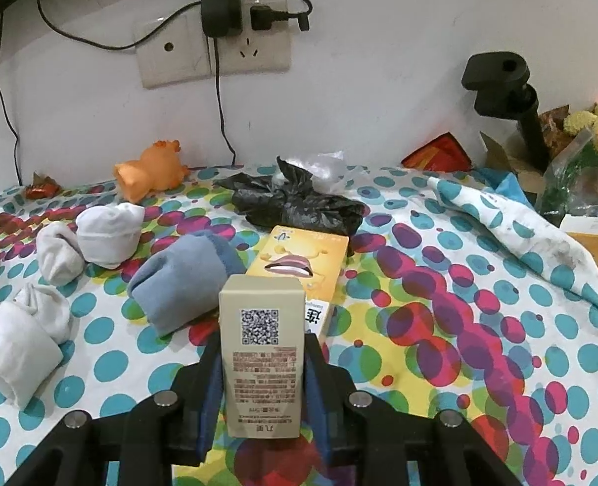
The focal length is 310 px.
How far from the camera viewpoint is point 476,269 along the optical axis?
8.27 inches

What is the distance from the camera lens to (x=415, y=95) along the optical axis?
0.988ft

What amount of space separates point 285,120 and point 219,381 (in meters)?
0.298

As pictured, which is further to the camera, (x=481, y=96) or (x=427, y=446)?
(x=481, y=96)

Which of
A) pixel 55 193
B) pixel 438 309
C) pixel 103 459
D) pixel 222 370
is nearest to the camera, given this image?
pixel 103 459

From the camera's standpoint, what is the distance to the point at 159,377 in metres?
0.144

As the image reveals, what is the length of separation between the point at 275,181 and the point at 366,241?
10.7 centimetres

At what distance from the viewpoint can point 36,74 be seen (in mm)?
248

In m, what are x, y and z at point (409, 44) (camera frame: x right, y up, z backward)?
(0.127, 0.215, -0.265)

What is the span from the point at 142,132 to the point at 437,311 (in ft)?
1.198

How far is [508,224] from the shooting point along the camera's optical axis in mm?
214

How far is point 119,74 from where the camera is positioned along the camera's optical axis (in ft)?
0.900

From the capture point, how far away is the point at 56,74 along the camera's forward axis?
25.6 centimetres

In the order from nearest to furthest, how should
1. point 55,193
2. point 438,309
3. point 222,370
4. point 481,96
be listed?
point 222,370 → point 438,309 → point 481,96 → point 55,193

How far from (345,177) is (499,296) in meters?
0.180

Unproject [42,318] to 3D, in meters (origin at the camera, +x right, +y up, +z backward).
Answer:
(-0.160, -0.046, -0.136)

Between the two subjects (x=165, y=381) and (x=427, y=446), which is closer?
(x=427, y=446)

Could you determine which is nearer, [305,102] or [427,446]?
[427,446]

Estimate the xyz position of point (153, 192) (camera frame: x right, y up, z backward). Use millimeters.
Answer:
(-166, 60, -317)

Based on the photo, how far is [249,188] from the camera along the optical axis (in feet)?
0.780

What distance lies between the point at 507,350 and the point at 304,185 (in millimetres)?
190

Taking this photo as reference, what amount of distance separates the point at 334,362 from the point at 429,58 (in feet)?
1.057

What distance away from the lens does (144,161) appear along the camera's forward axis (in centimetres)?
28.6
